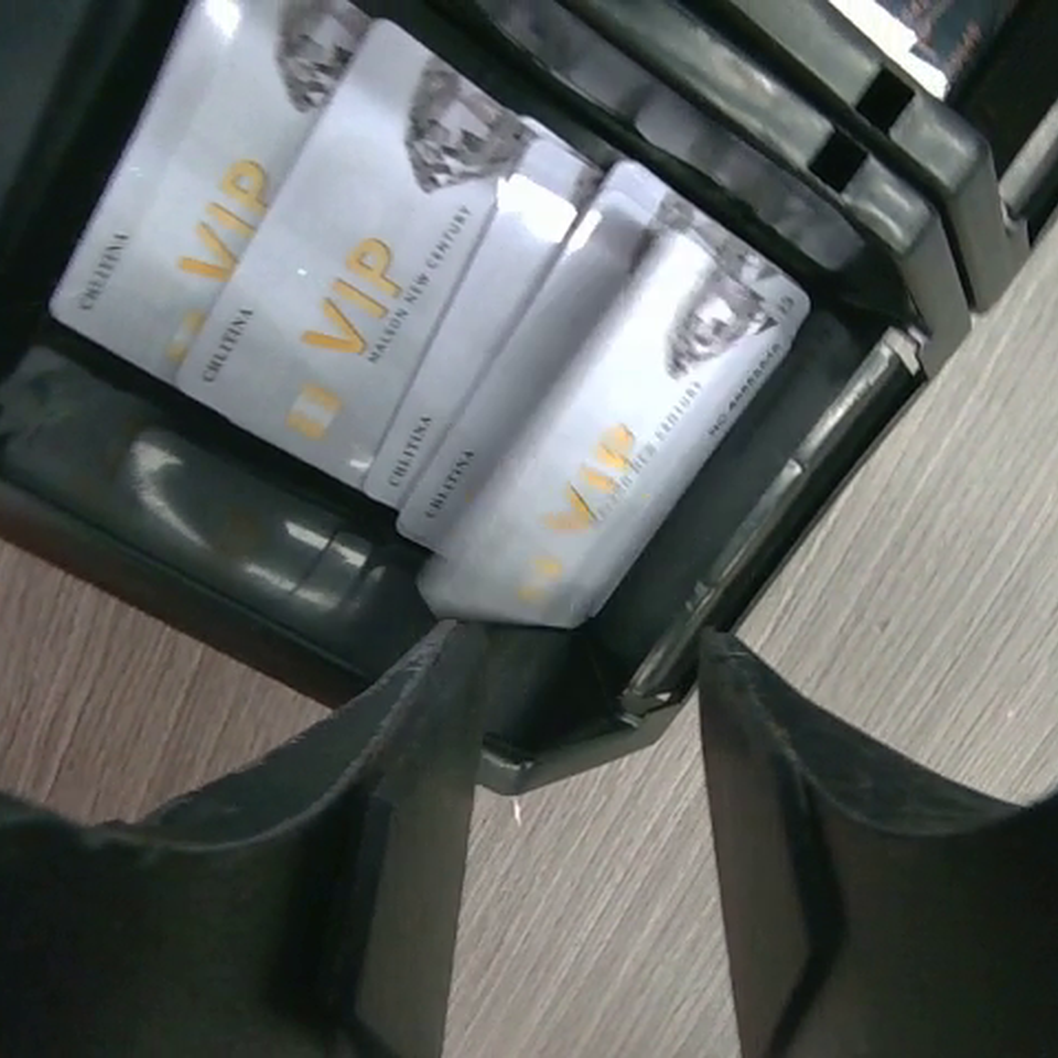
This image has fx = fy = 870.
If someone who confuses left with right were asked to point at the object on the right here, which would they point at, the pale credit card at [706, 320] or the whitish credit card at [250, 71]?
The whitish credit card
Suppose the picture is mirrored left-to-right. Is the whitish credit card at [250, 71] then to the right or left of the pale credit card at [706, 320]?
Right
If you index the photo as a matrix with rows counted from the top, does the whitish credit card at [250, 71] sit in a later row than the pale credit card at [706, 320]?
No
